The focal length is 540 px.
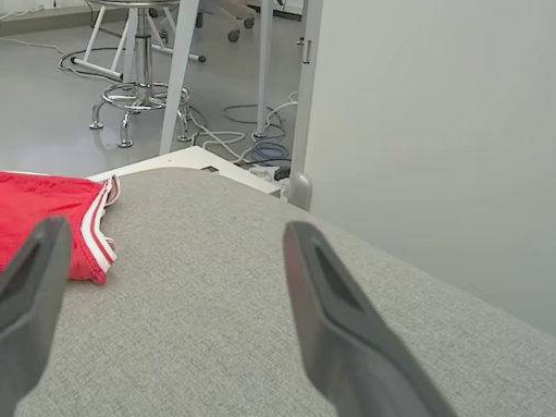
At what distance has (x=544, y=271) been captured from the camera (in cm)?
65.4

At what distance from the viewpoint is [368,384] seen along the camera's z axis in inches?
3.20

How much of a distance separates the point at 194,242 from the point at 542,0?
0.408 m

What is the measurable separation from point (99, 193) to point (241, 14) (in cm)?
256.4

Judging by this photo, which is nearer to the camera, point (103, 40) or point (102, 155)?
point (102, 155)

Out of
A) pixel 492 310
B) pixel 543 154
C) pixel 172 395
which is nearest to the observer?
pixel 172 395

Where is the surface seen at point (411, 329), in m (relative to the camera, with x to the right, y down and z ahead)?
(0.090, 0.084, 0.404)

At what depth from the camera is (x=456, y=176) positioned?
695mm

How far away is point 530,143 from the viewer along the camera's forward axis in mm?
620

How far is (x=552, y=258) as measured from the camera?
64.4cm

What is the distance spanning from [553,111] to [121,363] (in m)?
0.489

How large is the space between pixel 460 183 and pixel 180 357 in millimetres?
460

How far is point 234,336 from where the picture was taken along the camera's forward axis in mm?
371

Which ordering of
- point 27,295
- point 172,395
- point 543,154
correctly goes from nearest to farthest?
point 27,295 < point 172,395 < point 543,154

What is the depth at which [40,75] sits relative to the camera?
216.2 cm

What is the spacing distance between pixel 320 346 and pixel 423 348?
318 millimetres

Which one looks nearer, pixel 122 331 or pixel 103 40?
pixel 122 331

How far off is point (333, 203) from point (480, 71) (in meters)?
0.304

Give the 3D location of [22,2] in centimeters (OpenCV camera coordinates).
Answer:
(-141.7, -116.2, 272.7)

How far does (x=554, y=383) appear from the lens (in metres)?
0.383

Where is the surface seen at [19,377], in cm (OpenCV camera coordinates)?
(-3.9, 2.6, 7.5)

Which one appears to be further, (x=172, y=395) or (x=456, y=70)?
(x=456, y=70)

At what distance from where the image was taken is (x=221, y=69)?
7.738 ft
